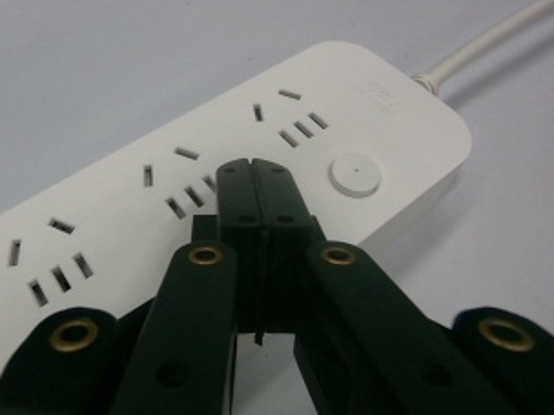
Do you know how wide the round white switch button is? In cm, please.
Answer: The round white switch button: about 1.5 centimeters.
